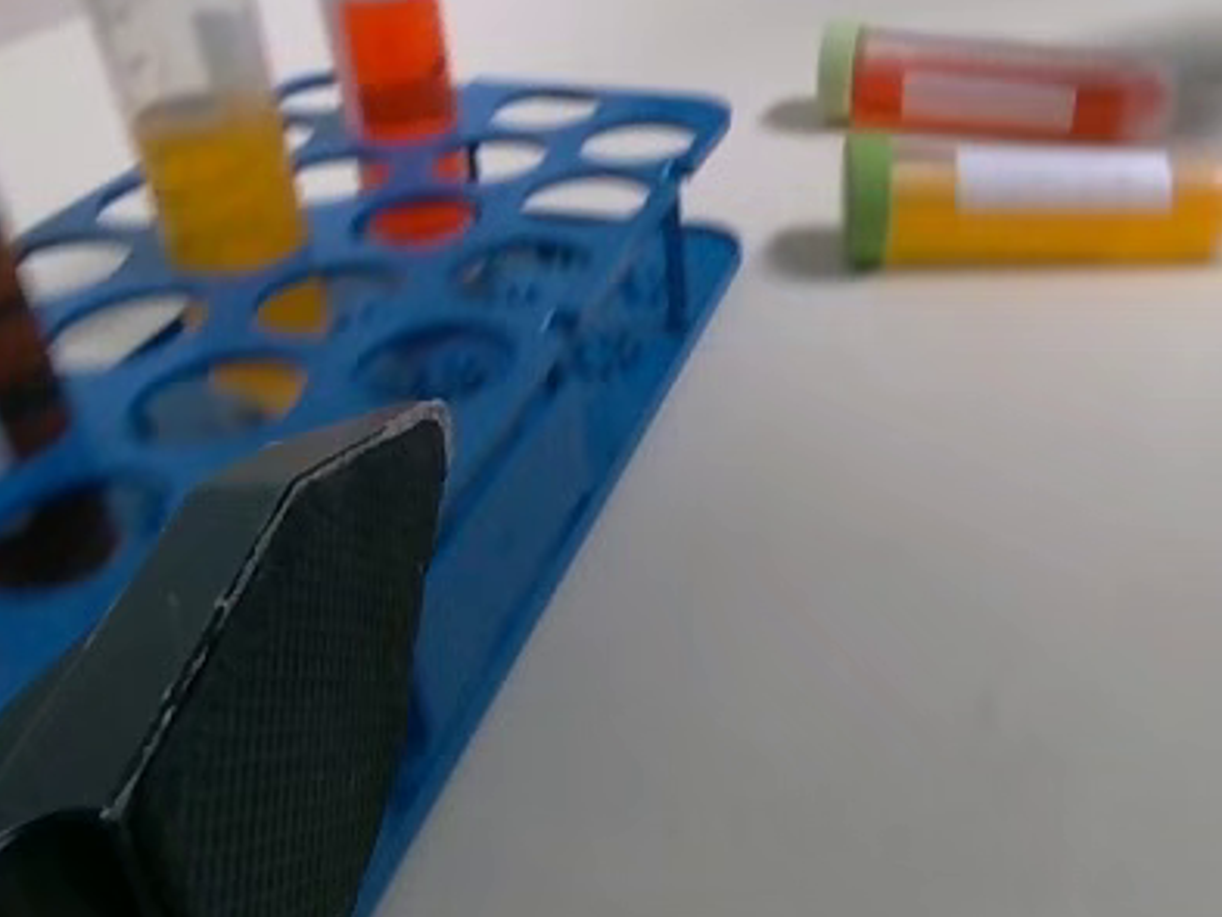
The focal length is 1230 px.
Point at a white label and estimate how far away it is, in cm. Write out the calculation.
Pixel: (999, 178)
Opposite edges: (959, 180), (1173, 180)
Apparent span = 1173 − 959 = 214 px
True span ≈ 5.7 cm
Distance = focal length × true span / apparent span = 1230 × 5.7 / 214 = 32.8 cm
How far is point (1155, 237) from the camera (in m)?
0.322
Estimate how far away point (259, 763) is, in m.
0.067
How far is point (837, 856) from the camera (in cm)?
17.7
